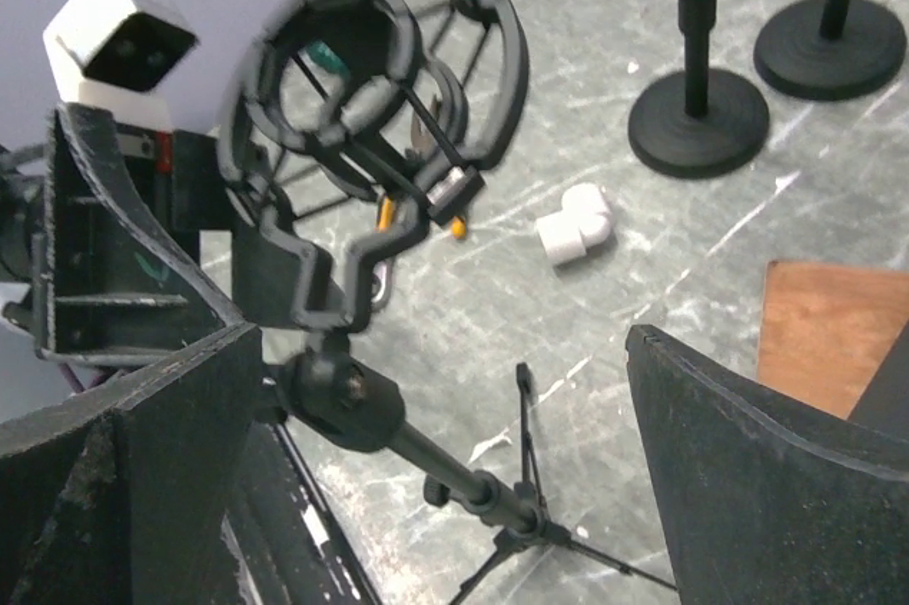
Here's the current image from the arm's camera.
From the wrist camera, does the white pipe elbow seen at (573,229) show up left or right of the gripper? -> right
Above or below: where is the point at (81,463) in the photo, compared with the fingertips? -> below
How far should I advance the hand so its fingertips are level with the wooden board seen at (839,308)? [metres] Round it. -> 0.15
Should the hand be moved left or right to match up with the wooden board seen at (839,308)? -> right
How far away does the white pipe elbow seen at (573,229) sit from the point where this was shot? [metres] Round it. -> 0.47
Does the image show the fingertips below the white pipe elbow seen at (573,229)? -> yes
